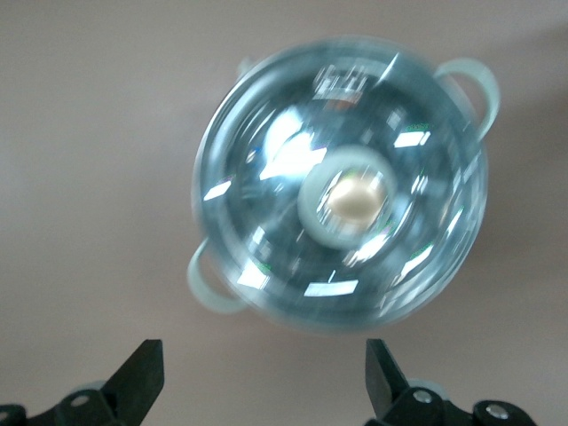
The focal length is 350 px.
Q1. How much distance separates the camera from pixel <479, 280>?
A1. 44.3 cm.

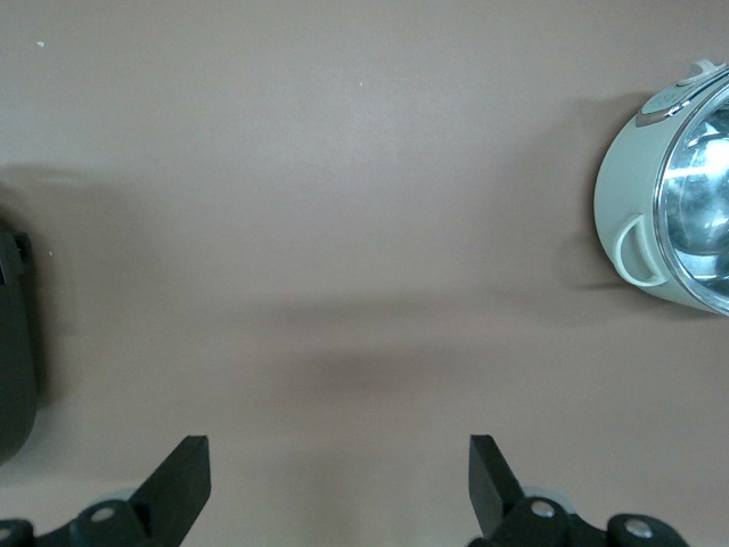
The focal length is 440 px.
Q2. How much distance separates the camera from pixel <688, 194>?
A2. 46.0 cm.

